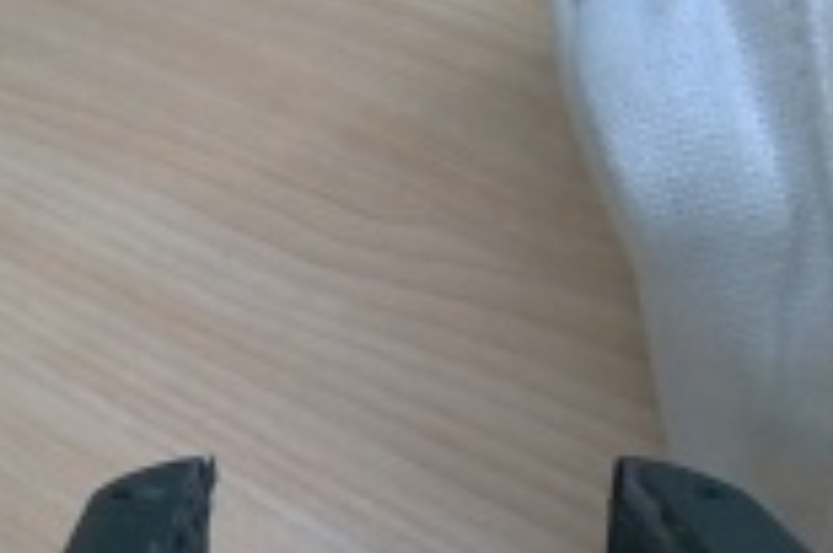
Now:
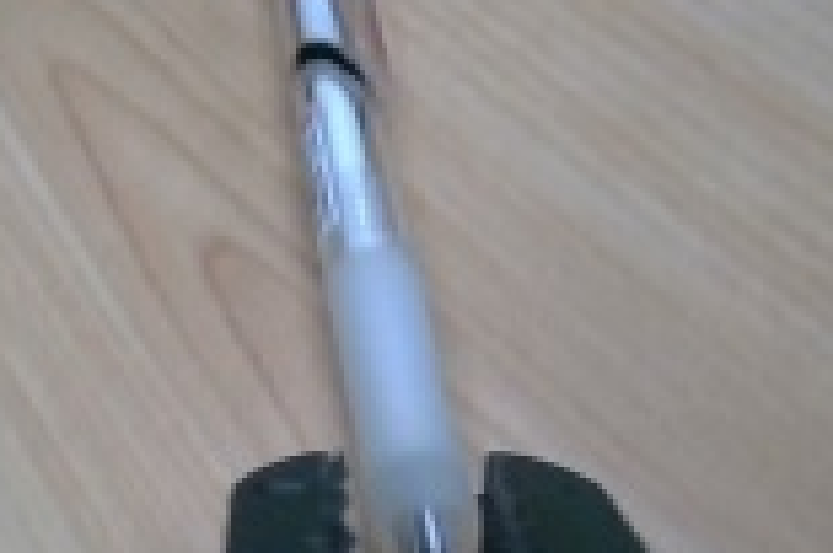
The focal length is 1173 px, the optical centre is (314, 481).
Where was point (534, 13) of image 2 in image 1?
[17, 285]
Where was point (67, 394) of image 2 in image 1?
out of view
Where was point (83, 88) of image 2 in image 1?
out of view
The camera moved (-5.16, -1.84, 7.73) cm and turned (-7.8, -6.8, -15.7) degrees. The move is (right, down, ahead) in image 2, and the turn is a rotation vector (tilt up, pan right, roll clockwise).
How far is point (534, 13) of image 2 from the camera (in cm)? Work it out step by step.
Match in image 1: (17, 285)
Lens distortion: small
Corrected for the turn = (17, 285) rotated by (7.8, 6.8, 15.7) degrees = (238, 67)
Shift in x = 238 - 534 = -296 px
Pixels from centre = 238 - 314 = -76 px
Depth = (focal length × move right - pixels from centre × move ahead) / shift = (1173 × (-5.16) - (-76) × 7.73) / (-296) = (-6052.68 - (-587.48)) / (-296) = -5465.2 / (-296) = 18.5 cm
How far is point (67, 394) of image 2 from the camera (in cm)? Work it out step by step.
Match in image 1: out of view, so can't triangulate
Estimated depth ≈ 14.6 cm
